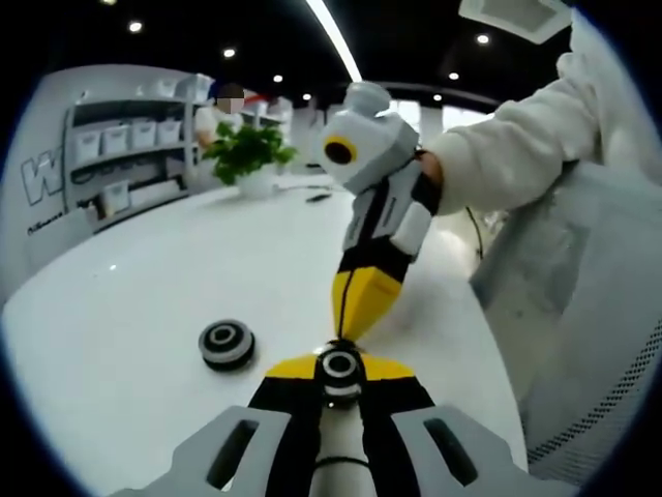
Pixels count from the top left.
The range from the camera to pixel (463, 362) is 5.1 in.
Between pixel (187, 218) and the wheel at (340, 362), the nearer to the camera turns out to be the wheel at (340, 362).
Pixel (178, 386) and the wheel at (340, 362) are 4.7 in apart.
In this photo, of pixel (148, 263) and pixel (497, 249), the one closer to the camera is pixel (497, 249).
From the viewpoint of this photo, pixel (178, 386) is 4.1 in away.
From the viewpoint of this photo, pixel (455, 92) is 125.8 in away.
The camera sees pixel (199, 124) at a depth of 42.4 in.
